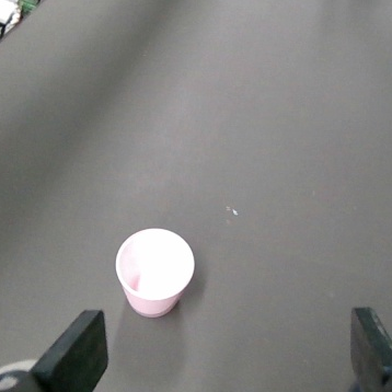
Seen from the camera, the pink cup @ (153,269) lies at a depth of 0.50 m.
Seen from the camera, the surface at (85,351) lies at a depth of 0.14 m.
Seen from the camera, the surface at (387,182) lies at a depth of 0.65 m.
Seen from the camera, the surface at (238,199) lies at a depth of 0.60 m.
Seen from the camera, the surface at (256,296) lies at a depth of 0.52 m.
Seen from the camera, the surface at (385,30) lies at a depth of 0.91 m.
